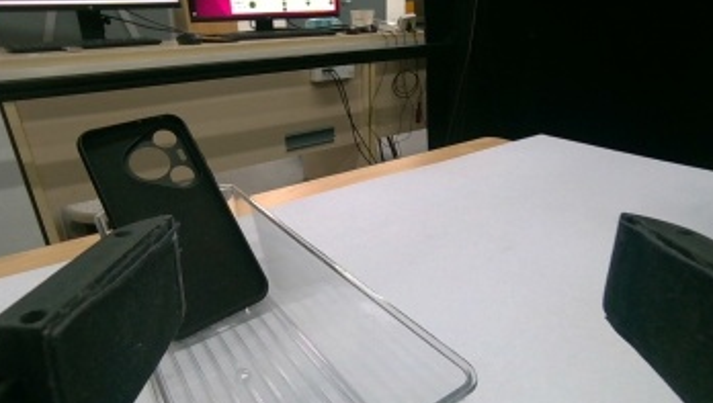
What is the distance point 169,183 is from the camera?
1.069ft

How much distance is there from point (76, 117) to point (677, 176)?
4.613ft

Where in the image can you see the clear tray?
[341,367]

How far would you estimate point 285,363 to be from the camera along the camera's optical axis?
0.266m

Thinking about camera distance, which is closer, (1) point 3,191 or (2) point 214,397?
(2) point 214,397

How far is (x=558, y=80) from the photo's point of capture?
60.17 inches

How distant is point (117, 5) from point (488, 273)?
1.696 meters

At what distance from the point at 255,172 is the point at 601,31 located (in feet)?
5.346

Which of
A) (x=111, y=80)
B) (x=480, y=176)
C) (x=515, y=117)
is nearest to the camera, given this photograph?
(x=480, y=176)

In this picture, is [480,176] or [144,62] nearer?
[480,176]

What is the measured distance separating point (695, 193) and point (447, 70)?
120.1 cm

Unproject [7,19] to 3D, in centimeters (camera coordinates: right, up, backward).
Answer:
(-133.9, 69.9, -165.7)

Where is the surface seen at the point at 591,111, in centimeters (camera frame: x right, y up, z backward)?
(75.5, 29.0, -144.6)

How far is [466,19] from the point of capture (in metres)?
1.509

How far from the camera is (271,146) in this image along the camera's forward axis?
1639 mm

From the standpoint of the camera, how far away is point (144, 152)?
13.05 inches

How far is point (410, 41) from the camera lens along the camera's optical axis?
5.978ft

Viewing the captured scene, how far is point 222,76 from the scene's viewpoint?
1.122 meters
